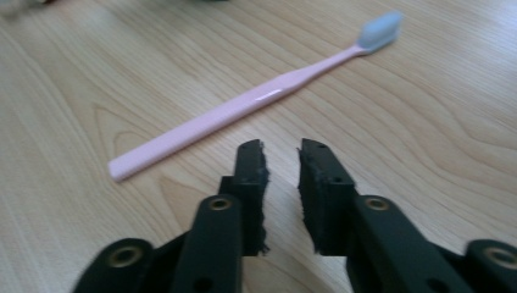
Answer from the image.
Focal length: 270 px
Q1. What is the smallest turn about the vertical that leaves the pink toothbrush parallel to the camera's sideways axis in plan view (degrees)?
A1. 29 deg

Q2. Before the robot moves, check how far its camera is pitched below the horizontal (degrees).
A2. 63 deg

